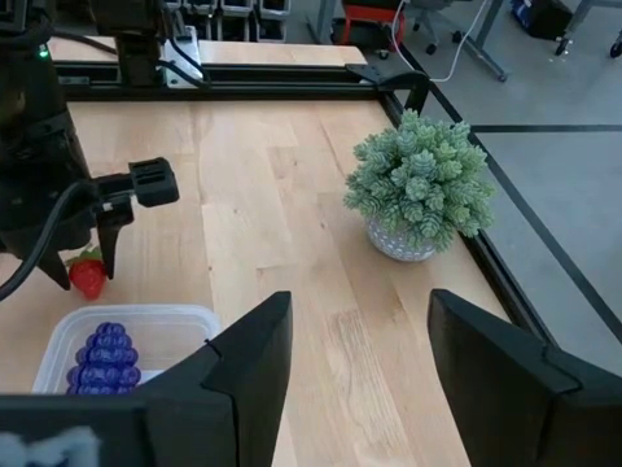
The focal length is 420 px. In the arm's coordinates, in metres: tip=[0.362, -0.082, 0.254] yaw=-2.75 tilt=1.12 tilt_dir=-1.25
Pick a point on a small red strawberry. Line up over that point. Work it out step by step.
Small red strawberry: at (88, 276)
Going straight down, the gripper lands: below the picture
Error right in the picture ≈ -0.184 m
Error up in the picture ≈ 0.163 m
Picture right, in the arm's axes = (cos(yaw), sin(yaw)) = (cos(-2.75), sin(-2.75)) = (-0.924, -0.382)
Picture up, in the arm's axes = (-sin(yaw), cos(yaw)) = (0.382, -0.924)
Move = error right * picture right + error up * picture up = -0.184 * (-0.924, -0.382) + 0.163 * (0.382, -0.924) = (0.232, -0.080) m
New position = tip + move = (0.362, -0.082) + (0.232, -0.080) = (0.594, -0.162) m
Distance to move = sqrt(0.232^2 + (-0.080)^2) = 0.245 m
Lined up before the move (within 0.02 m)? 0.245 >= 0.02, so no
